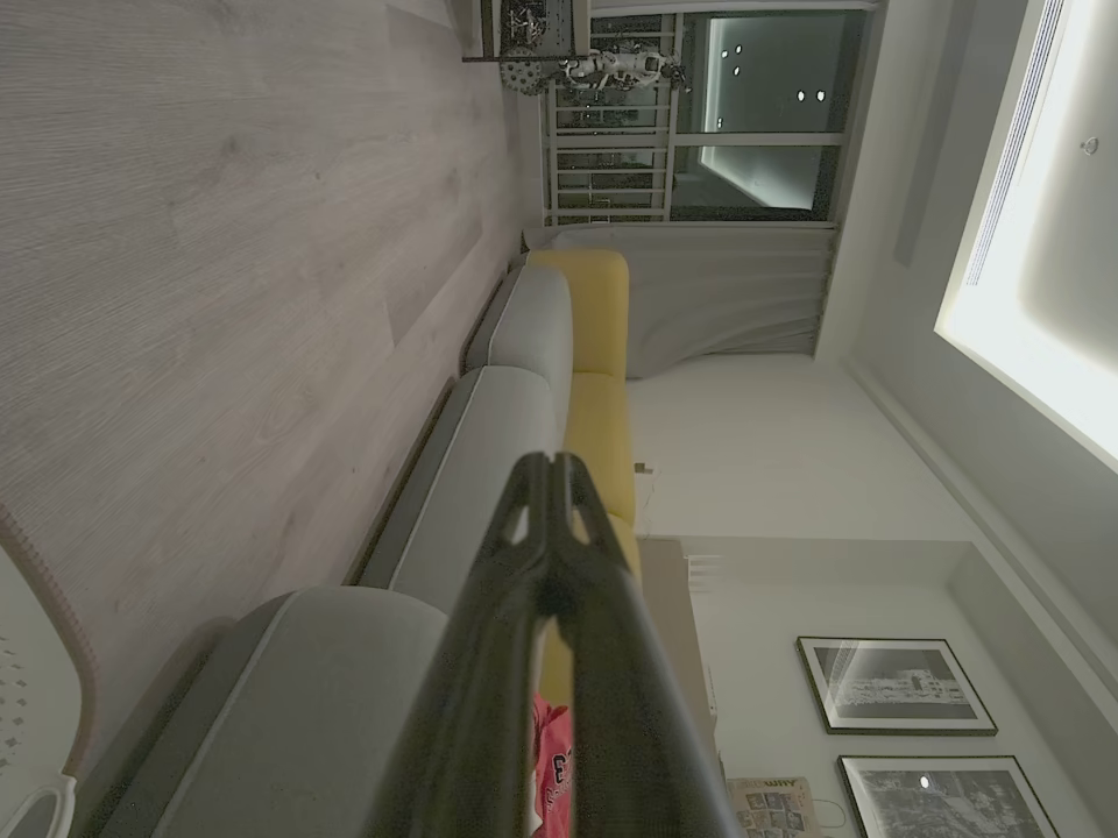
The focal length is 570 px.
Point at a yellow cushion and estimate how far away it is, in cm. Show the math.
Position in the image: (596, 271)
Edges: (578, 250), (578, 371)
Size in pixels = 371 - 250 = 121 px
Actual size ≈ 67.5 cm
Distance = focal length * actual size / size in pixels = 570 * 67.5 / 121 = 318.0 cm
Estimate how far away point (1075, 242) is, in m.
2.500
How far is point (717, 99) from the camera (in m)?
3.765
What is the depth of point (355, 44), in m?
1.176
